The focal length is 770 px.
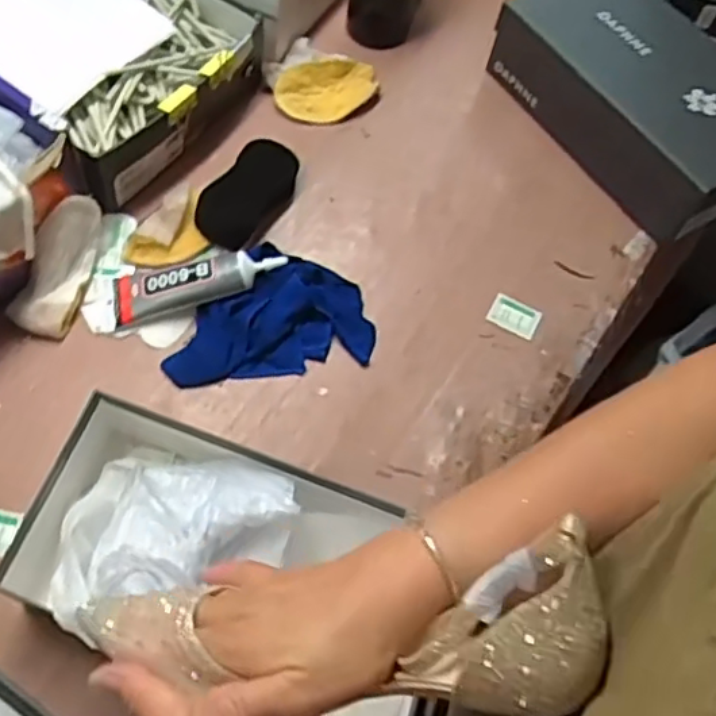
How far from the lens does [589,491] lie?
1.315ft

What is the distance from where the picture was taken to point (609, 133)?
2.572ft

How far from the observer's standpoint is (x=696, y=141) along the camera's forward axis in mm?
752

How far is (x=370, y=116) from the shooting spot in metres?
0.842

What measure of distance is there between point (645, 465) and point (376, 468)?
31.8 centimetres

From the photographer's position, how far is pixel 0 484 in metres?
0.647

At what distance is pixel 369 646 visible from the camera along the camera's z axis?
376mm

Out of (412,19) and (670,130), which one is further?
(412,19)

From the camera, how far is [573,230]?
81.4cm

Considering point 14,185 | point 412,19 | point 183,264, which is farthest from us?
point 412,19

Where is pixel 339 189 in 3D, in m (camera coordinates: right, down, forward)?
(-0.020, -0.179, 0.805)

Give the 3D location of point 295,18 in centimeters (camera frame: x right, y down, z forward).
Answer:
(-7.1, -38.8, 84.0)

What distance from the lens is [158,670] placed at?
1.297 feet

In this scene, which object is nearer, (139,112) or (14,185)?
(14,185)

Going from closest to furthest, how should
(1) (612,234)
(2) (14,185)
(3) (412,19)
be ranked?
(2) (14,185)
(1) (612,234)
(3) (412,19)

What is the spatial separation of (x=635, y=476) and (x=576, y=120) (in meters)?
0.527

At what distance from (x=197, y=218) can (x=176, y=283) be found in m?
0.102

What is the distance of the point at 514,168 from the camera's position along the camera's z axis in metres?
0.840

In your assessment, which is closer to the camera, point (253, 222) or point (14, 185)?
point (14, 185)

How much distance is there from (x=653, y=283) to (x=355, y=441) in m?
0.386

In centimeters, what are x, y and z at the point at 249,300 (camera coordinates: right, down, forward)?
(-10.1, -5.4, 70.2)

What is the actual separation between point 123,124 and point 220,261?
19.6 centimetres

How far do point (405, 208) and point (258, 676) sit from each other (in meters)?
0.538
